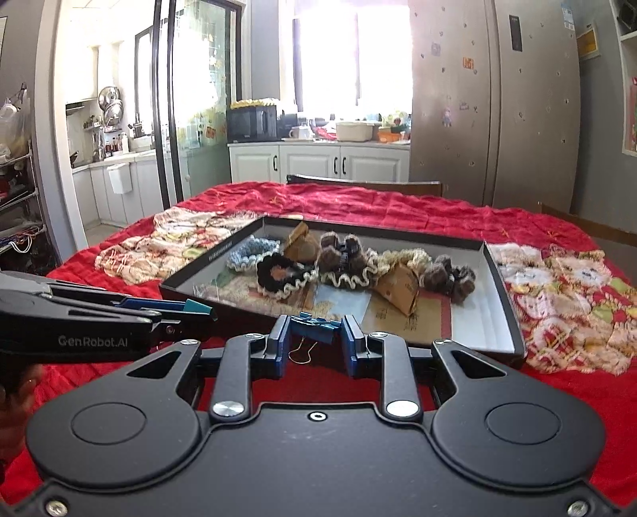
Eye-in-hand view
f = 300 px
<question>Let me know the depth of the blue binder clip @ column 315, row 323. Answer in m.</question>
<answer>approximately 0.14 m</answer>
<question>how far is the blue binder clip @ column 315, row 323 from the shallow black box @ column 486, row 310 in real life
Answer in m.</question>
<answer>approximately 0.22 m</answer>
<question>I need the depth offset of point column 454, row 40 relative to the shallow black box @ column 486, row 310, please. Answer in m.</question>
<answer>approximately 0.76 m</answer>
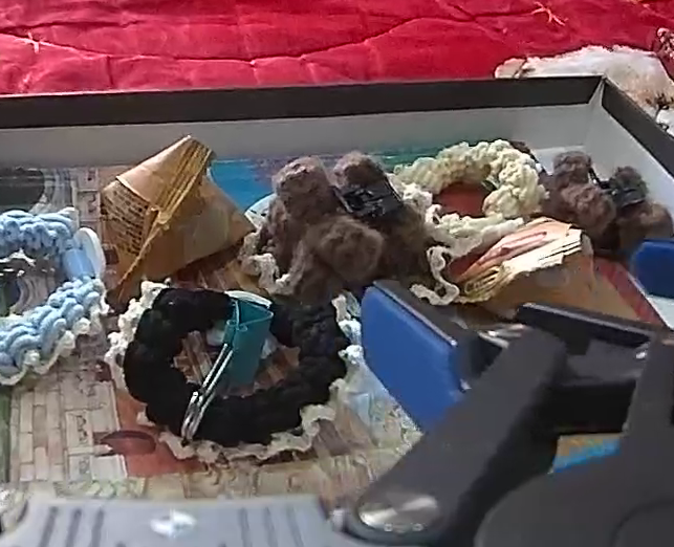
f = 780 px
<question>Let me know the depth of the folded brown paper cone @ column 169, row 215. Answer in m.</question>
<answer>approximately 0.24 m</answer>
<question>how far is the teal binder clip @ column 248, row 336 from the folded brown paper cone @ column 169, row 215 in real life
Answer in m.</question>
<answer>approximately 0.05 m</answer>
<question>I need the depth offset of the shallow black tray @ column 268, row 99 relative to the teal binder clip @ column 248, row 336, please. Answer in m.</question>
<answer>approximately 0.09 m</answer>
